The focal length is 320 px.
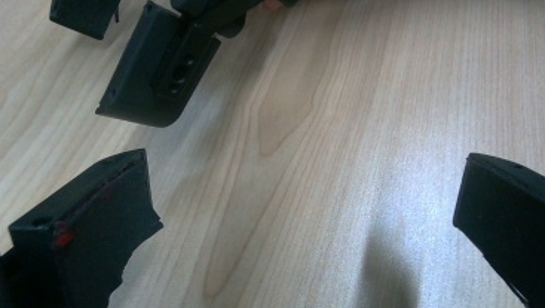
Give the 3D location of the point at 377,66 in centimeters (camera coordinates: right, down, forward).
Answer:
(5.3, -4.4, 16.1)

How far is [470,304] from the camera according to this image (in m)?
0.109

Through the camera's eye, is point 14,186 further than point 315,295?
Yes

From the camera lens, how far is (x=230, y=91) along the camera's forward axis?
15.5 centimetres

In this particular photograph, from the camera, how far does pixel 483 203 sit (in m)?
0.083

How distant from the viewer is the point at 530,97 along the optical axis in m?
0.150

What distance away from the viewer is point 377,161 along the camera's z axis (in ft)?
0.446

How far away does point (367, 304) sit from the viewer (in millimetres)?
110

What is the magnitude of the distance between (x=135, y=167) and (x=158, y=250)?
0.057m

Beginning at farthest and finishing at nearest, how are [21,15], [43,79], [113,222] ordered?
[21,15] → [43,79] → [113,222]

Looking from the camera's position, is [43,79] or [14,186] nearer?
[14,186]

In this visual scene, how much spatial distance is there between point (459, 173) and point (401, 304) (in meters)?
0.059

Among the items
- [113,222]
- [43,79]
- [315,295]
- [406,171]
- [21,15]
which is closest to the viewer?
[113,222]

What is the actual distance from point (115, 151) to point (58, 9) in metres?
0.070

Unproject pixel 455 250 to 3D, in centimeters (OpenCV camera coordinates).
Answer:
(6.7, 3.5, 11.8)

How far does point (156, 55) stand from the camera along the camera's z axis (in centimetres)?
9.6

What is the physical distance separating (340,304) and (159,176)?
0.281 ft

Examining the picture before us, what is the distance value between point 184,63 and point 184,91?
0.011m

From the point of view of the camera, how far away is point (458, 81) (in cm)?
15.6

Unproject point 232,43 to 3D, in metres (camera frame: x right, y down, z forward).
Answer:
(-0.021, -0.058, 0.171)

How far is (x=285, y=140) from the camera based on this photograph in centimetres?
14.2

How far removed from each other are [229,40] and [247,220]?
0.325ft
